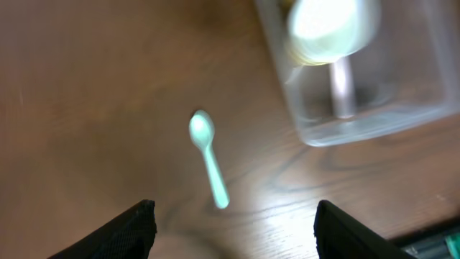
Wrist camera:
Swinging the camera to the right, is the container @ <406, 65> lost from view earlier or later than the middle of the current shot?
Later
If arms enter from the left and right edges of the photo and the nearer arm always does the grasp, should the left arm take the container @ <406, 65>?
No
